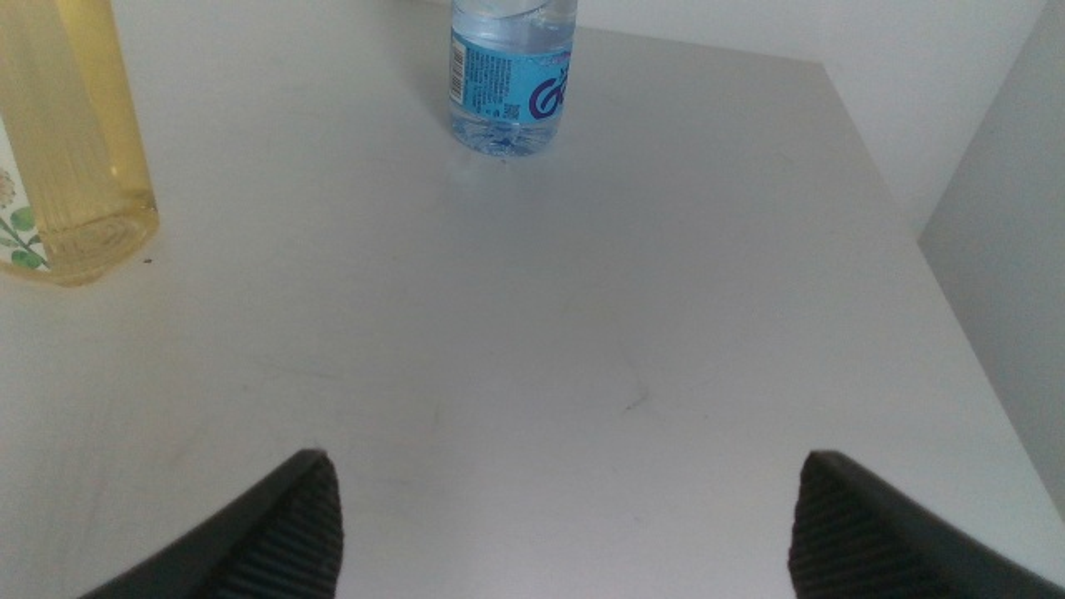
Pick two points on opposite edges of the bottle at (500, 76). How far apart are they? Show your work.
Physical size ≈ 6.1 cm
Edge pixels: (452, 75), (567, 79)
Size in pixels = √((567 - 452)² + (79 - 75)²) = 115 px
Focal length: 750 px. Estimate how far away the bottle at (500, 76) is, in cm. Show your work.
Depth = focal length · physical size / size in pixels = 750 · 6.1 / 115 = 39.8 cm
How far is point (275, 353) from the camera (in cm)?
29.3
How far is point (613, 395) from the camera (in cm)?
29.8
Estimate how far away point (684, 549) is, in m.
0.25
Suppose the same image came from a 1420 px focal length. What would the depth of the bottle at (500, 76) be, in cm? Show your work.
Depth = focal length · physical size / size in pixels = 1420 · 6.1 / 115 = 75.3 cm
